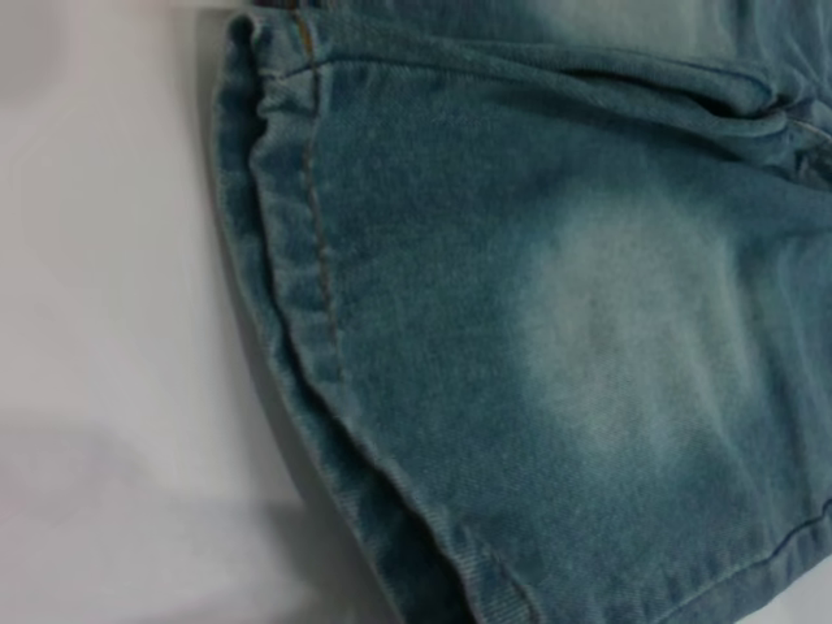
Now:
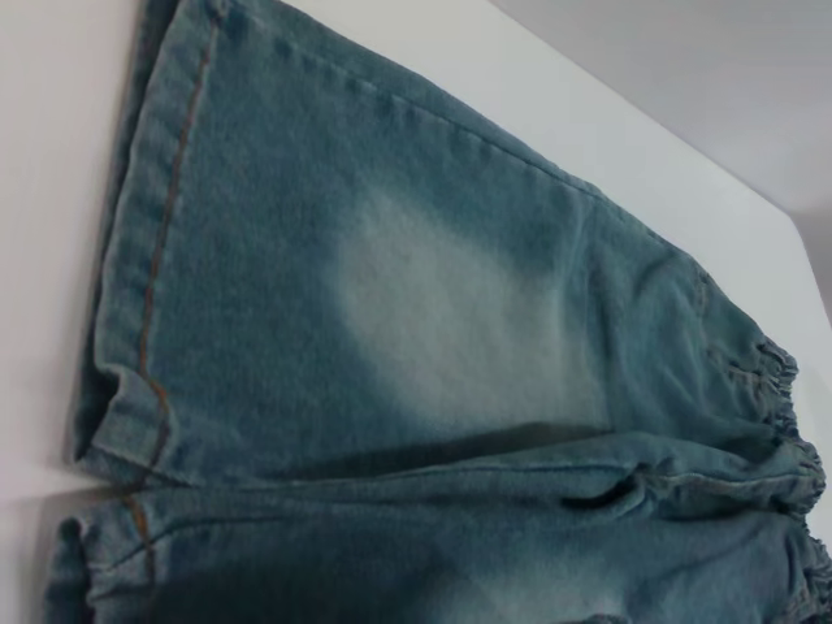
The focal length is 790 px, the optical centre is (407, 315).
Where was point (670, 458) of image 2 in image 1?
[810, 99]
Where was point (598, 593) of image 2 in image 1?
[715, 237]
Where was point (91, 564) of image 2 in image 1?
[263, 71]
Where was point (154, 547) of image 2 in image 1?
[319, 71]
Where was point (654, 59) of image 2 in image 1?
out of view
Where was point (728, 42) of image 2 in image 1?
out of view
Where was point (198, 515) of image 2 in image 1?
[355, 49]
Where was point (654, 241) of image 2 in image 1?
out of view
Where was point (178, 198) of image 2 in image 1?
out of view
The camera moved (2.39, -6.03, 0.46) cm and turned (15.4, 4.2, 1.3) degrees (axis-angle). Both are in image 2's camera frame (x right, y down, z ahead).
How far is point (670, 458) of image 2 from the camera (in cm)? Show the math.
In image 1: (810, 99)
Lens distortion: small
With the camera's turn undone = (810, 99) rotated by (-15.4, -4.2, -1.3) degrees = (724, 312)
Shift in y = 312 − 458 = -146 px
Pixels from centre = 312 − 315 = -3 px
Depth = (focal length × move down − pixels from centre × move ahead) / shift = (790 × (-6.03) − (-3) × 0.46) / (-146) = (-4763.7 − (-1.38)) / (-146) = -4762.32 / (-146) = 32.6 cm
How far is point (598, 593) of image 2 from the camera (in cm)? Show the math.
In image 1: (715, 237)
Lens distortion: small
With the camera's turn undone = (715, 237) rotated by (-15.4, -4.2, -1.3) degrees = (653, 444)
Shift in y = 444 − 593 = -149 px
Pixels from centre = 444 − 315 = 129 px
Depth = (focal length × move down − pixels from centre × move ahead) / shift = (790 × (-6.03) − 129 × 0.46) / (-149) = (-4763.7 − 59.34) / (-149) = -4823.04 / (-149) = 32.4 cm
